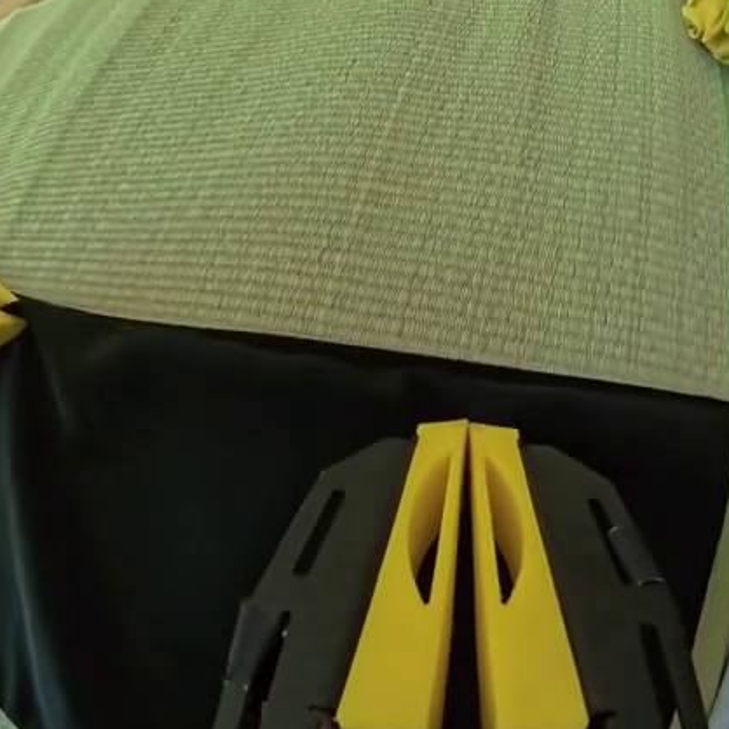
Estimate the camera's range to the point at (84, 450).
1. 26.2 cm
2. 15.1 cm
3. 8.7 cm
1
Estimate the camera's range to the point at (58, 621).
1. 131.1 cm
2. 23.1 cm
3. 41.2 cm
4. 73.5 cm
2
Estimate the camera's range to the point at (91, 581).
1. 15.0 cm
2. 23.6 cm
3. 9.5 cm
2
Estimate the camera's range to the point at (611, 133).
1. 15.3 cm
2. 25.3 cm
2
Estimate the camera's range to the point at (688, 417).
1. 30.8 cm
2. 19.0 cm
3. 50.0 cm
2
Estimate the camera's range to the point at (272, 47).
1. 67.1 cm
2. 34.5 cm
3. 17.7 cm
2
